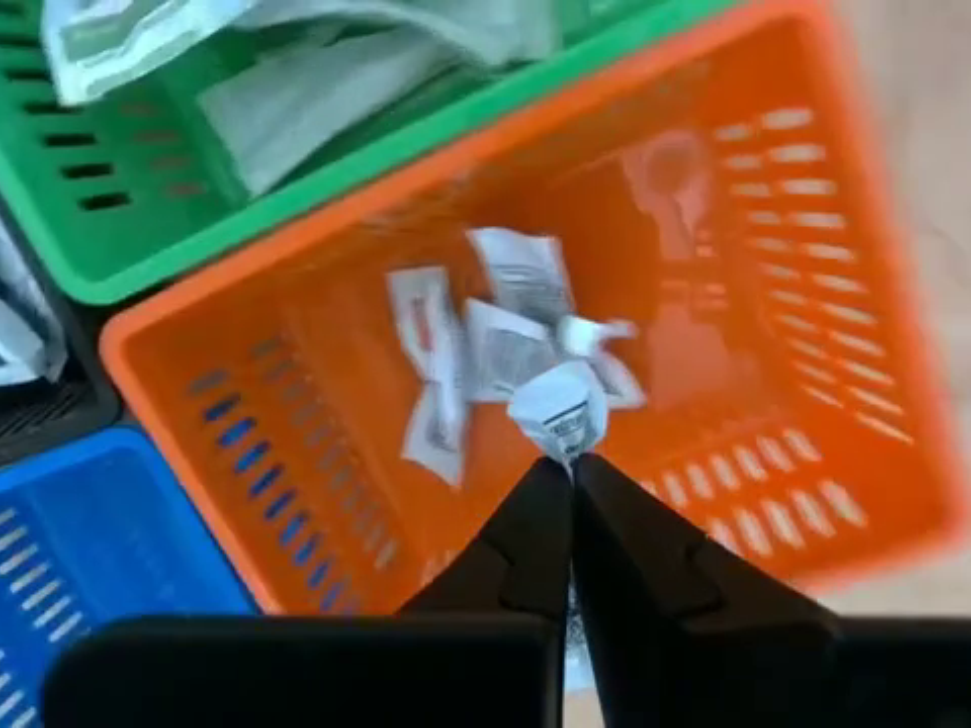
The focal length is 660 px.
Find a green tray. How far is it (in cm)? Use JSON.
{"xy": [130, 205], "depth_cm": 14.8}
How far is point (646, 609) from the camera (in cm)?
6.4
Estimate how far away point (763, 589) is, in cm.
6.3
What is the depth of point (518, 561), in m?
0.067
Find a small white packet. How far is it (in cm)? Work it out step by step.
Pixel: (522, 261)
Endpoints: (510, 231), (548, 327)
Size in the image = √((548 - 510)² + (327 - 231)²) = 103 px
Real size ≈ 2.7 cm
Depth = focal length × real size / size in the image = 660 × 2.7 / 103 = 17.3 cm
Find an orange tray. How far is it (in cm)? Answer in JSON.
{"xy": [692, 168], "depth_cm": 16.6}
